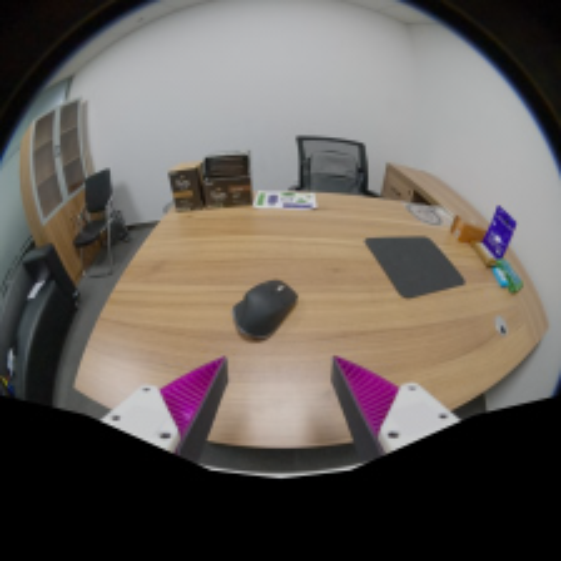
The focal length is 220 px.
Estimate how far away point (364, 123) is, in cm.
135.4
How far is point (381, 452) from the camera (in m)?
0.056
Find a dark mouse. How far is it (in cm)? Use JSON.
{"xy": [264, 309], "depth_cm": 32.7}
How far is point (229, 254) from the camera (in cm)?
48.0
